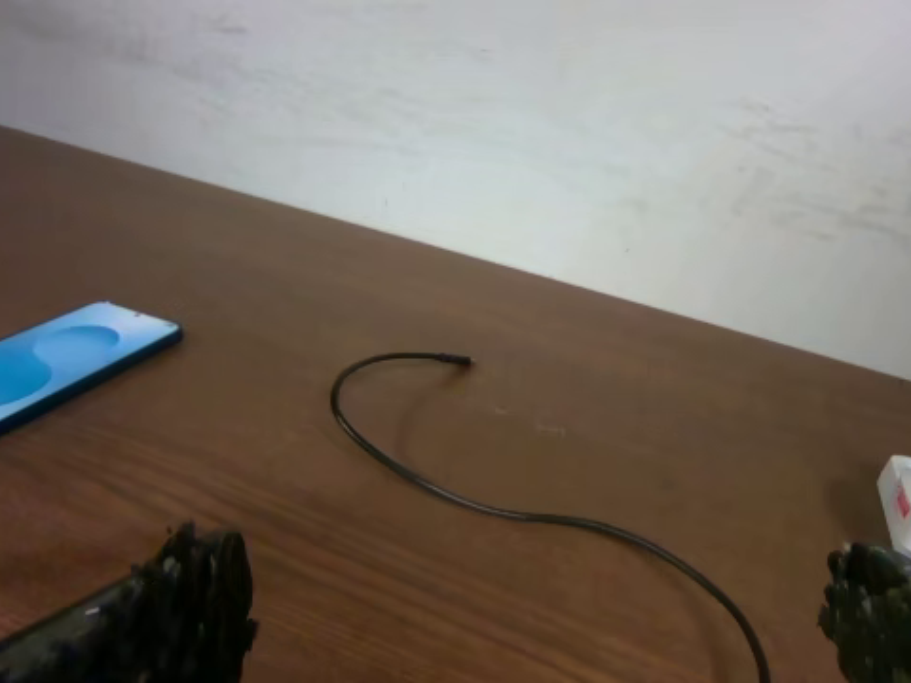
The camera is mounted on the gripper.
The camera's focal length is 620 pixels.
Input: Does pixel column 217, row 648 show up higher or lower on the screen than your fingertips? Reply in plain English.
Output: Pixel column 217, row 648 is lower in the image.
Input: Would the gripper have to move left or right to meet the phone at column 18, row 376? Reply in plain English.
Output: In this image, the phone at column 18, row 376 sits on the gripper's left.
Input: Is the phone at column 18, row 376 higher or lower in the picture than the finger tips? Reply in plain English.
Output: The phone at column 18, row 376 is higher in the picture.
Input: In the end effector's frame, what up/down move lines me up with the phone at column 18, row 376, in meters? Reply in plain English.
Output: The TCP, moving up or down in the end effector's frame to center on the phone at column 18, row 376, needs to go 0.098 m down.
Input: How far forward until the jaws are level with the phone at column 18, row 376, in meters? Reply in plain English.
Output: To be level with the phone at column 18, row 376, the gripper must still advance 0.243 m.
